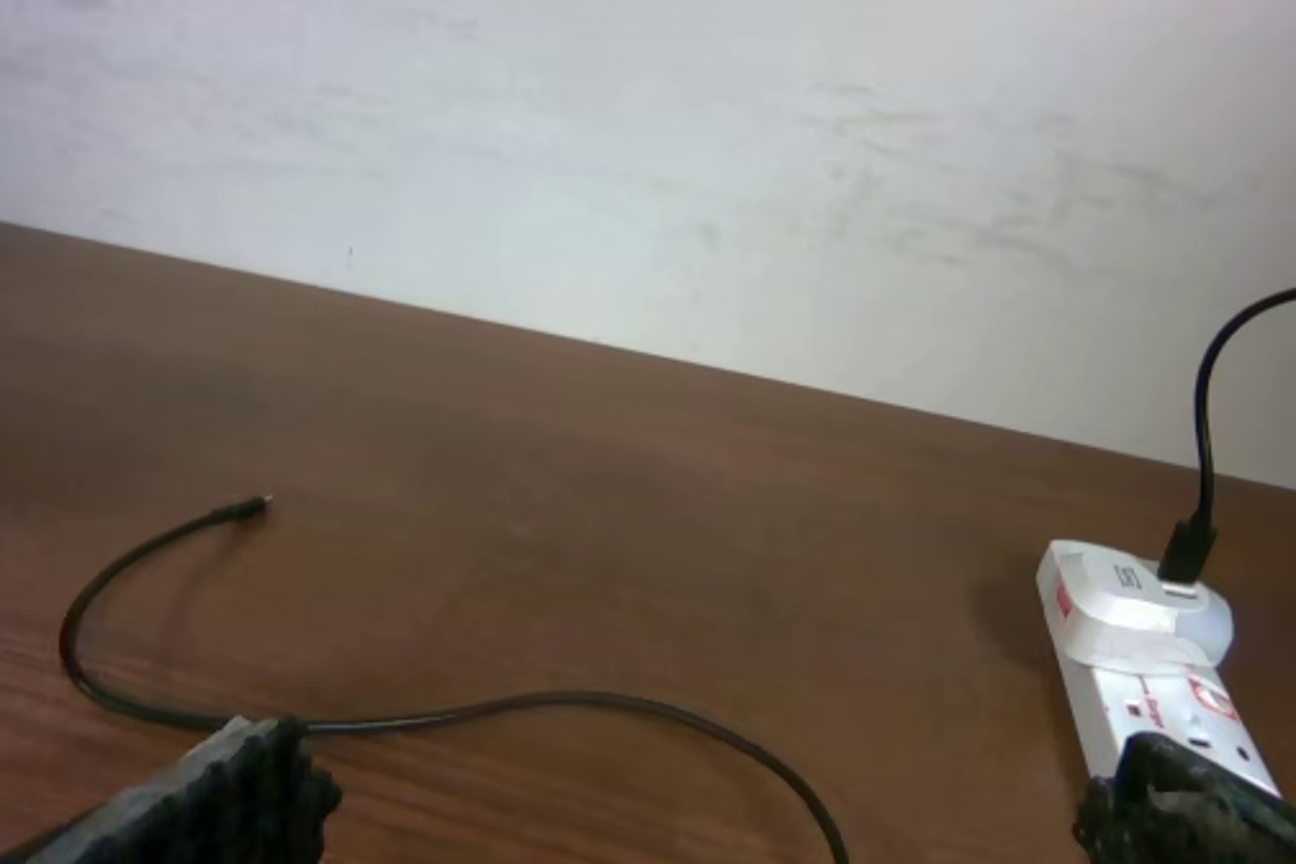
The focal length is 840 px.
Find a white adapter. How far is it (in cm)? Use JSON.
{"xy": [1140, 628], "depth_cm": 34.1}
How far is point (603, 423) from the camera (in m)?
0.53
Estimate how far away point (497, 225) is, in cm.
60.9
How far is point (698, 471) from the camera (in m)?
0.50
